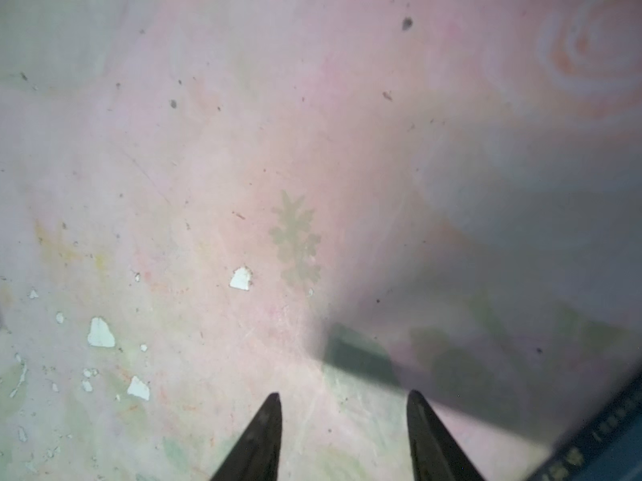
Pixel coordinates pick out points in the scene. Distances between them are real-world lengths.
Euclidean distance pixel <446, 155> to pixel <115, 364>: 193 mm.
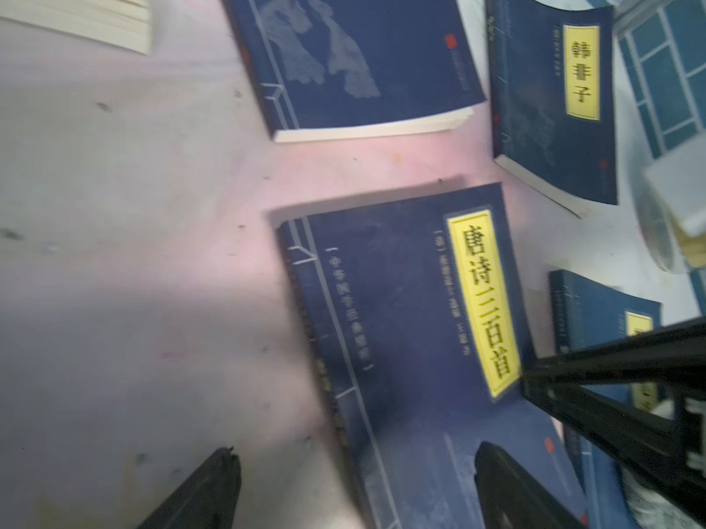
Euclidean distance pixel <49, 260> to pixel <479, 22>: 311 mm.
